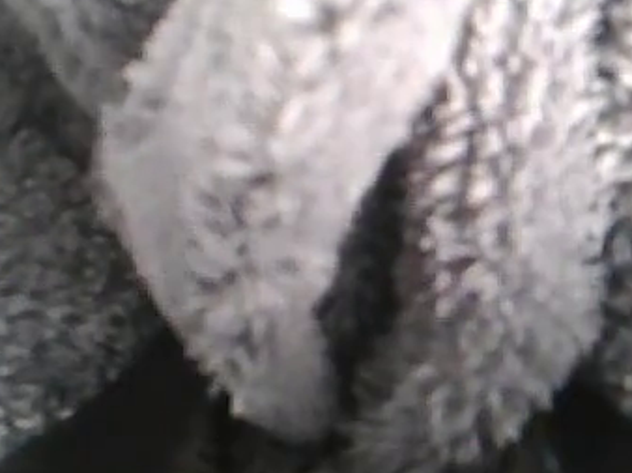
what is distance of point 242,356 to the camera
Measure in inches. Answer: approx. 3.2 inches
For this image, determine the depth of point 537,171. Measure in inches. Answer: approx. 3.0 inches
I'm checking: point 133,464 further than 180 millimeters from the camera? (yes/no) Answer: no
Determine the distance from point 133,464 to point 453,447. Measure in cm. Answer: approx. 2.8 centimeters
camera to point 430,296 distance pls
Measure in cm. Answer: approx. 8.0 centimeters
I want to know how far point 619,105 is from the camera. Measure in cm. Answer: approx. 7.8 centimeters
